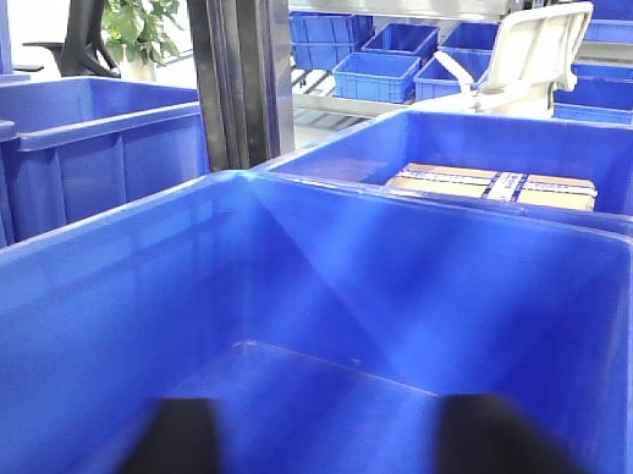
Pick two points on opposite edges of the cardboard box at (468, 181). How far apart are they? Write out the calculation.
Actual size ≈ 25.5 cm
Opposite edges: (397, 174), (595, 196)
Apparent size = √((595 − 397)² + (196 − 174)²) = 199 px
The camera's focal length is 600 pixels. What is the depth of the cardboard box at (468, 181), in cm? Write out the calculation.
Depth = focal length × actual size / apparent size = 600 × 25.5 / 199 = 76.9 cm
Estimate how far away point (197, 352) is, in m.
0.482
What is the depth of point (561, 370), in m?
0.431
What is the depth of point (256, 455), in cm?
41.5
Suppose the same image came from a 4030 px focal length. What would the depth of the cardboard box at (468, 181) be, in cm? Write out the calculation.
Depth = focal length × actual size / apparent size = 4030 × 25.5 / 199 = 516.4 cm
